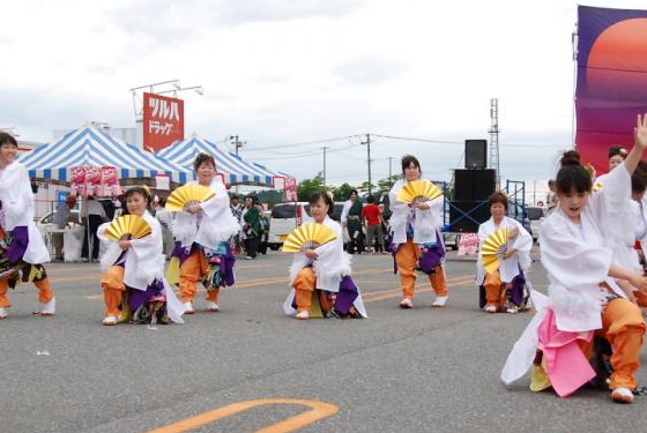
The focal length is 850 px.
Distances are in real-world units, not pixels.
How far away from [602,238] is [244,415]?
7.93ft

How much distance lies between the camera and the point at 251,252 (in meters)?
23.1

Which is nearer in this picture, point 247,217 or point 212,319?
point 212,319

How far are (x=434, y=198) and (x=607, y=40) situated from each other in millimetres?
6892

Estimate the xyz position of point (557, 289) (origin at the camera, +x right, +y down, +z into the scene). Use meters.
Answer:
(1.37, 0.43, 4.94)

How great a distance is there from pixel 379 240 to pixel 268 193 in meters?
29.3

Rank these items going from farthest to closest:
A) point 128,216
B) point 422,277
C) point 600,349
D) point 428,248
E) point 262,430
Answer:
1. point 422,277
2. point 428,248
3. point 128,216
4. point 600,349
5. point 262,430

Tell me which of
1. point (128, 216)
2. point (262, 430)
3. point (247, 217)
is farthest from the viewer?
point (247, 217)

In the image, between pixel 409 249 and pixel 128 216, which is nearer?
pixel 128 216

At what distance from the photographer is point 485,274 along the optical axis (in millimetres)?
9781

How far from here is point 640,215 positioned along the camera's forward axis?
21.7 ft

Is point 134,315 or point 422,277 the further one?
point 422,277

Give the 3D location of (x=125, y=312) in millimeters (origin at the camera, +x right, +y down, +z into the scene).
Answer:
(-1922, 933, 8281)

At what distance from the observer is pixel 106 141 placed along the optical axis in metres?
21.2

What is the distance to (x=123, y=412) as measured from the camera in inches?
174

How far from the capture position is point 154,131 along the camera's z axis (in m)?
38.8

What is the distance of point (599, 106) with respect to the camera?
15033 millimetres

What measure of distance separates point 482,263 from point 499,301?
1.57 ft

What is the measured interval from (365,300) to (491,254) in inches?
77.6

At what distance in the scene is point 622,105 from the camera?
15.0 metres

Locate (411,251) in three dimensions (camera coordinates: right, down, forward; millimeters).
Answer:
(1068, 419, 10230)

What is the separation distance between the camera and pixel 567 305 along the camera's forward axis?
4.85 meters

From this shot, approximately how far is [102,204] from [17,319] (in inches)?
471
